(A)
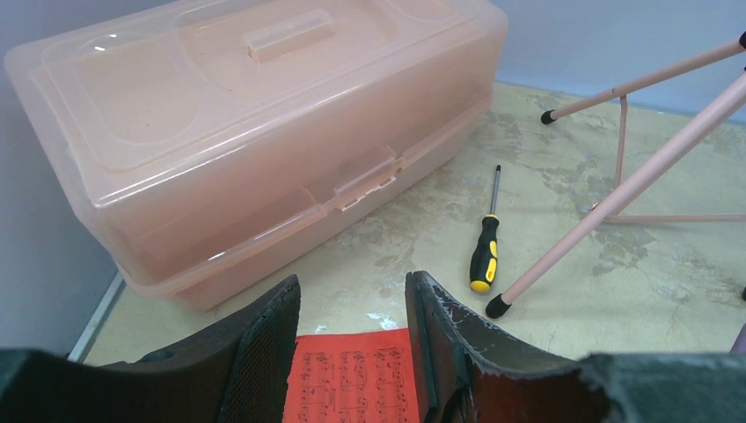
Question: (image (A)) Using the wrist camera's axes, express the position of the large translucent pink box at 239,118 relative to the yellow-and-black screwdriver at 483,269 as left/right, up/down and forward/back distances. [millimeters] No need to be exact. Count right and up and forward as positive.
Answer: -216, 129, -152

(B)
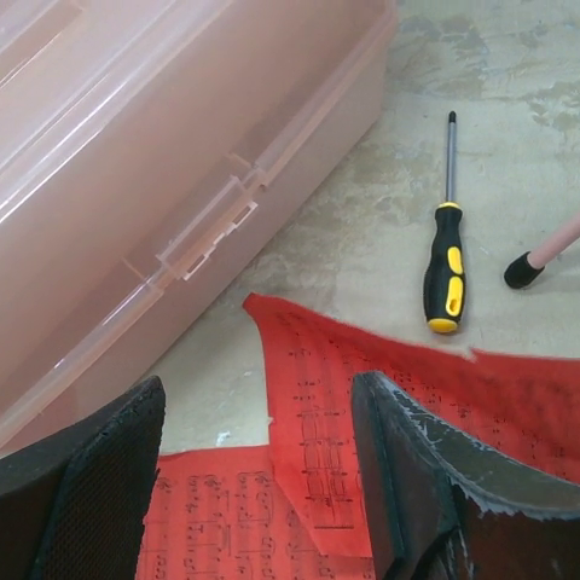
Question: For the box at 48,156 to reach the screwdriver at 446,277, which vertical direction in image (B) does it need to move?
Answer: down

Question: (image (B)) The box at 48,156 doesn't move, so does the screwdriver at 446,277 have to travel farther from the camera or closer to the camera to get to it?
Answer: closer

